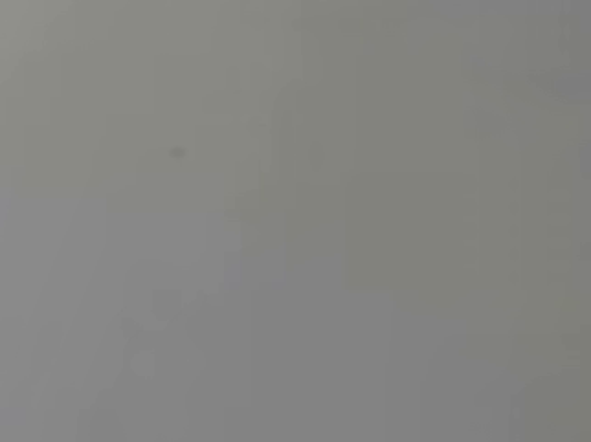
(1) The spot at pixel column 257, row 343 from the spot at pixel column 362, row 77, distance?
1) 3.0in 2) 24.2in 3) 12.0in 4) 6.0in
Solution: 4
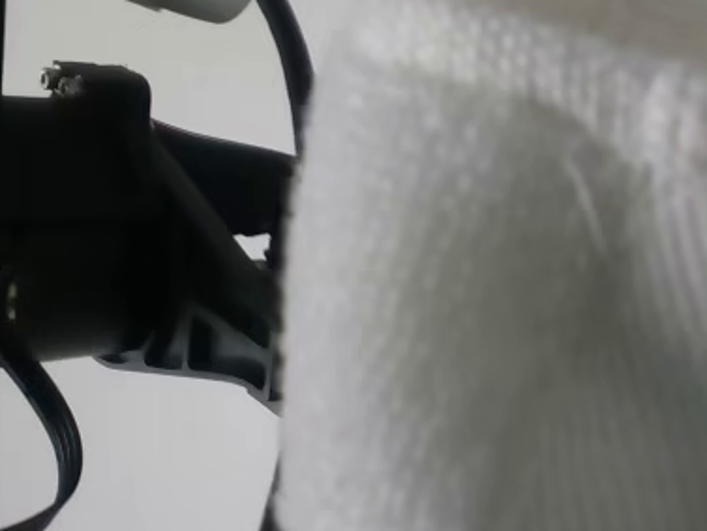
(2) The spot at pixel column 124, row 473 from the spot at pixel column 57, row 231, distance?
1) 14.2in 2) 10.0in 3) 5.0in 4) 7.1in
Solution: 2
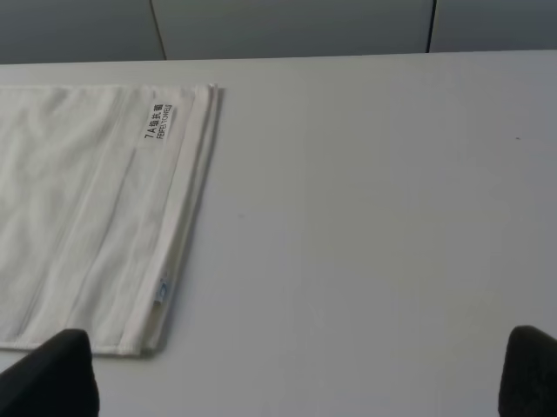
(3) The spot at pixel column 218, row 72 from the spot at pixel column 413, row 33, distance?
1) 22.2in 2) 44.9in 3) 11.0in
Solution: 3
